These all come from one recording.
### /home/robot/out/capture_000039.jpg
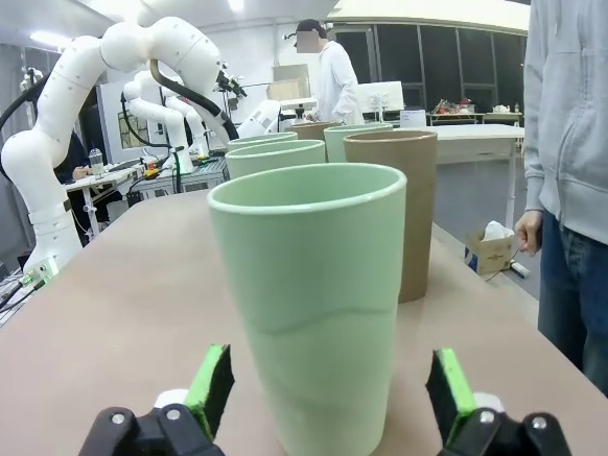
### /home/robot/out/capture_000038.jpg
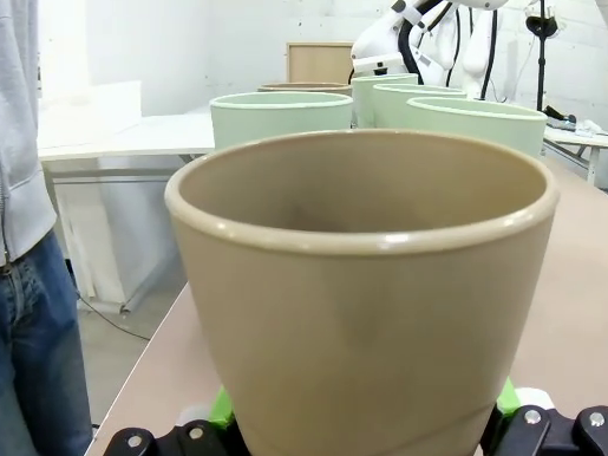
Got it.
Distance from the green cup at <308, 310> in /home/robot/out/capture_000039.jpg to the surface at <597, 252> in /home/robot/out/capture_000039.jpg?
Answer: about 525 mm
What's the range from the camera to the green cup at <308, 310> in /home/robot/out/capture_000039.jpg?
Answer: about 143 mm
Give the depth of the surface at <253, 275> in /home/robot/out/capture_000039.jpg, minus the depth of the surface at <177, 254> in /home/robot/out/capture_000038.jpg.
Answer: -2403 mm
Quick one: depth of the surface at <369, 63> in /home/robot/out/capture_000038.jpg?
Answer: about 617 mm
